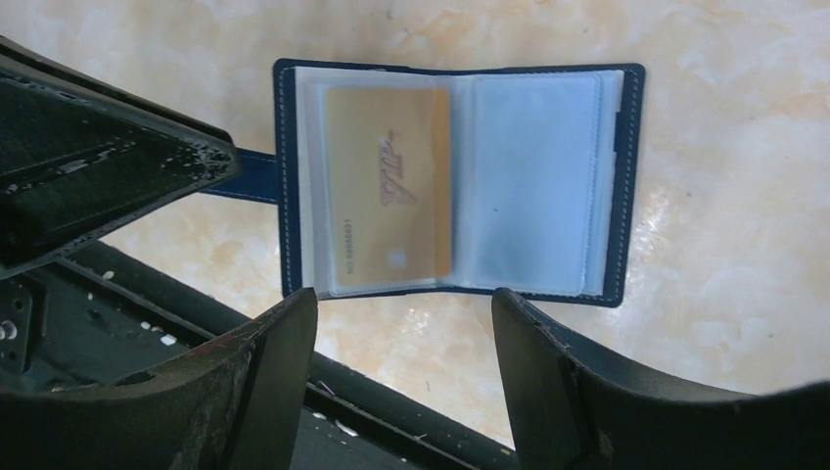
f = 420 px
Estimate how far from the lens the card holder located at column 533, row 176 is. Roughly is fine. 18 cm
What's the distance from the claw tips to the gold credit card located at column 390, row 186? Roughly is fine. 6 cm
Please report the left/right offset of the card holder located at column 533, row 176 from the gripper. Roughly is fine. Right by 6 cm
